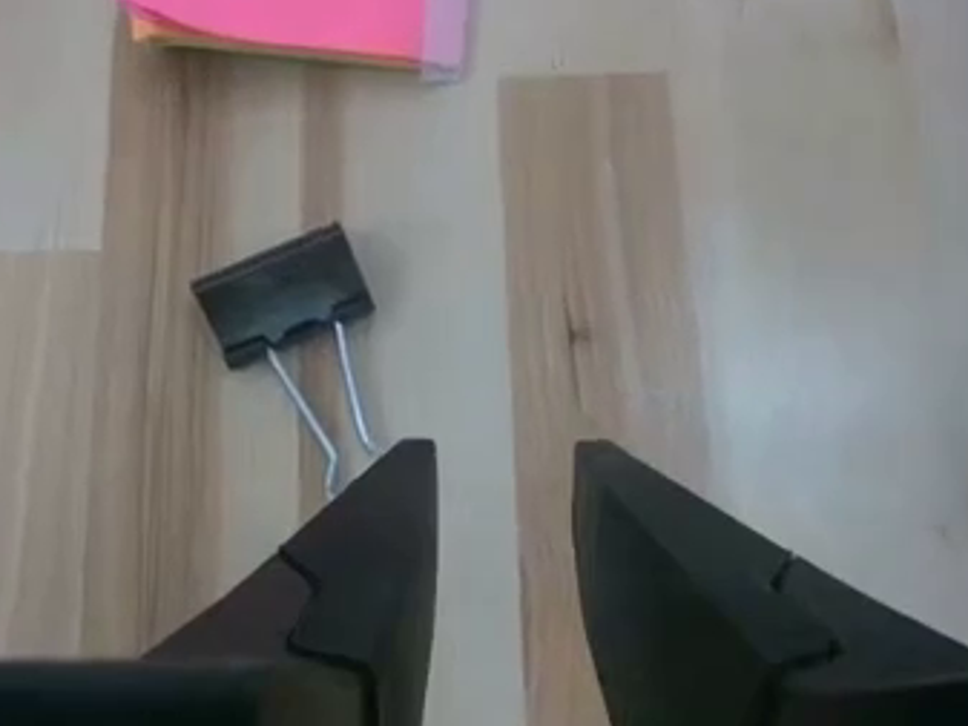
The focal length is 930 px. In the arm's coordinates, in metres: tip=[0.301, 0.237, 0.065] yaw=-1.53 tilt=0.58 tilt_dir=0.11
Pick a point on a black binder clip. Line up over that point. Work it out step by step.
Black binder clip: pixel (282, 305)
Where the gripper would land: (489, 493)
Error right in the image ≈ -0.042 m
Error up in the image ≈ 0.038 m
Image right, in the arm's axes = (cos(yaw), sin(yaw)) = (cos(-1.53), sin(-1.53)) = (0.041, -0.999)
Image up, in the arm's axes = (-sin(yaw), cos(yaw)) = (0.999, 0.041)
Move = error right · image right + error up · image up = -0.042 · (0.041, -0.999) + 0.038 · (0.999, 0.041) = (0.036, 0.044) m
New position = tip + move = (0.301, 0.237) + (0.036, 0.044) = (0.337, 0.281) m
Length of the move = √(0.036² + 0.044²) = 0.057 m
Lined up to begin with (within 0.02 m)? 0.057 ≥ 0.02, so no
